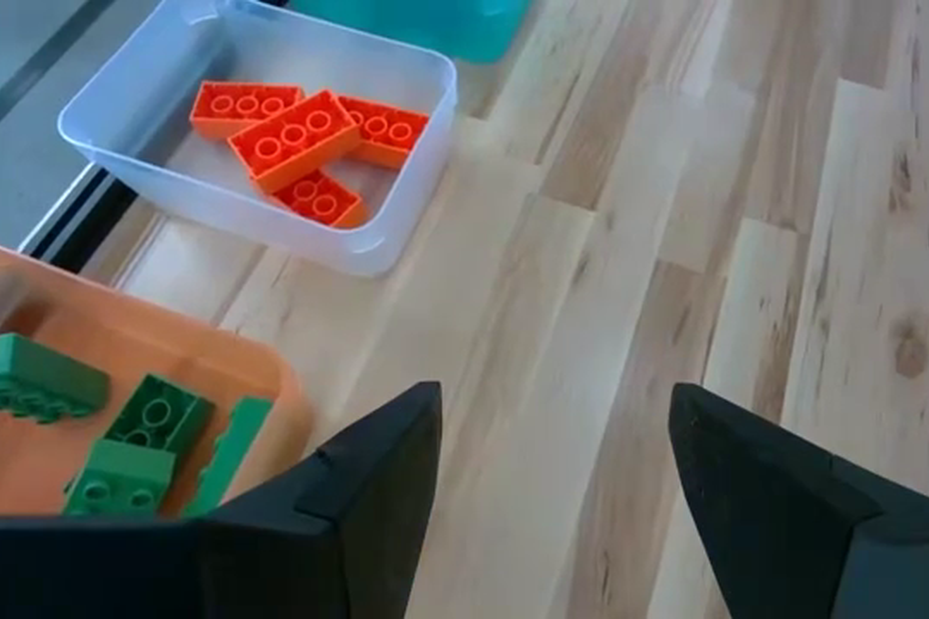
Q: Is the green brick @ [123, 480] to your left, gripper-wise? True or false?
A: True.
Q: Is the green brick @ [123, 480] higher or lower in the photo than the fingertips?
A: In the photo, the green brick @ [123, 480] appears lower than the fingertips.
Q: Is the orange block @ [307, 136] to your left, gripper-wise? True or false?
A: True.
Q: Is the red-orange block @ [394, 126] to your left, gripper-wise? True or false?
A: True.
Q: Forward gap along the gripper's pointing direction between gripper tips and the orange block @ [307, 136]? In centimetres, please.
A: About 23.5 centimetres along the axis.
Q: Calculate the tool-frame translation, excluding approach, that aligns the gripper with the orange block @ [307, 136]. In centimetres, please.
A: Move the gripper 13.0 centimetres left and 4.3 centimetres up.
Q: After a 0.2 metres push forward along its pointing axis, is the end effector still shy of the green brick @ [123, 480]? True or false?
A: False.
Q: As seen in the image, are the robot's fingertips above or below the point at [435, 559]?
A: In the image, the robot's fingertips are above the point at [435, 559].
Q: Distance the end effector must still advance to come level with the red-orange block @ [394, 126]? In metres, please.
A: Still 0.258 metres.
